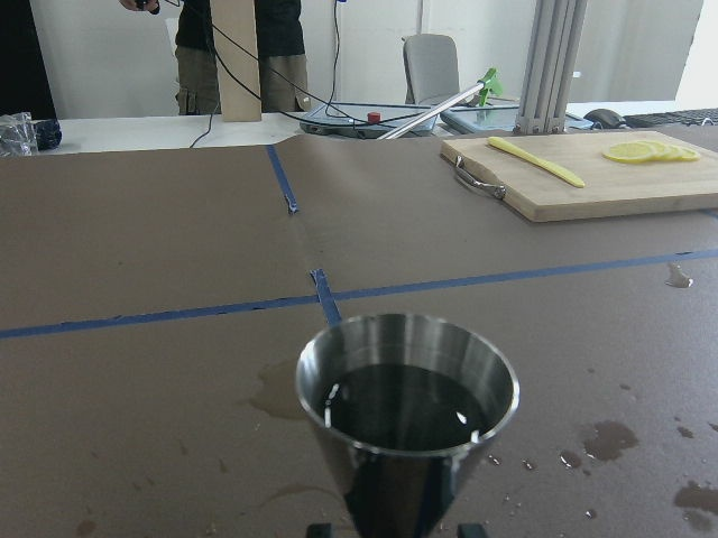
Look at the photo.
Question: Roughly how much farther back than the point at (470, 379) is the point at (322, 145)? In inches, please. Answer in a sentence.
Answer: It's 22.4 inches deeper.

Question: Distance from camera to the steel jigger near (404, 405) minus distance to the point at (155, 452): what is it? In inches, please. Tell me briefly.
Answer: About -4.1 inches.

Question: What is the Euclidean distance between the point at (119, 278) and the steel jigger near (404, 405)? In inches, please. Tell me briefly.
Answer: Somewhere around 12.2 inches.

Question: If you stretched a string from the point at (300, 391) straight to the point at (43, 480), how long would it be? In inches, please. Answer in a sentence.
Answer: I'd say 7.0 inches.

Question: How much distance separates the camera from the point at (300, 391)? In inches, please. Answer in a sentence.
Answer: Its depth is about 4.6 inches.

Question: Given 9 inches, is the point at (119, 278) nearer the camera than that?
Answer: nope

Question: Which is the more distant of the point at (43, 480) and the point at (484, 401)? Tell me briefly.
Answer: The point at (43, 480), by depth.

